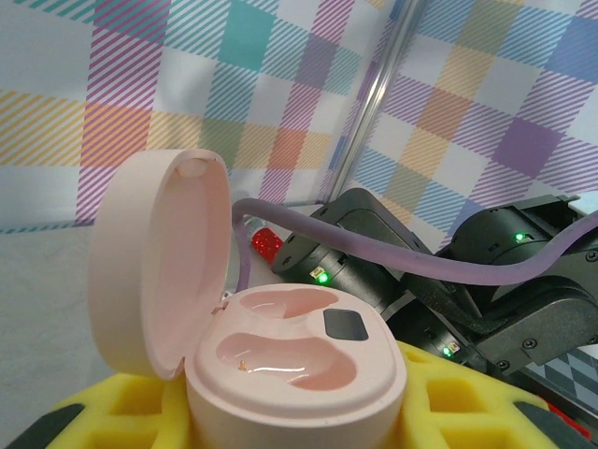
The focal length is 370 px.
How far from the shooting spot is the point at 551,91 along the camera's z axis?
64.9 centimetres

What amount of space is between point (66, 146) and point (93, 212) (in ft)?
0.35

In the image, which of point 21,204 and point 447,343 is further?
point 21,204

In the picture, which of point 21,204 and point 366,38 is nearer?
point 21,204

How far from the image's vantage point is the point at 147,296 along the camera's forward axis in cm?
5.3

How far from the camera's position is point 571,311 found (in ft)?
0.53

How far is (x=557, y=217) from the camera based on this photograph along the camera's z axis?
0.20m

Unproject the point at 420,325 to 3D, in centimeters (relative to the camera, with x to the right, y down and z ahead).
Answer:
(7.1, 5.7, 20.7)

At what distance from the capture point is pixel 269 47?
0.60 m

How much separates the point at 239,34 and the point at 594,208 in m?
0.52

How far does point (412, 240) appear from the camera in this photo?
210 mm

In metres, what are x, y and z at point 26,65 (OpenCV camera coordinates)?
(-0.291, -0.175, 0.395)

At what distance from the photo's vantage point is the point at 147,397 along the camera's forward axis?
0.07 m

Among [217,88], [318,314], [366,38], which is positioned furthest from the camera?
[366,38]

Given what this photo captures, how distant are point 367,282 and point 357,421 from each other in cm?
14.6

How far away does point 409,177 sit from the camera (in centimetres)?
83.8

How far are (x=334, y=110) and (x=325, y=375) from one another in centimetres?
80.1
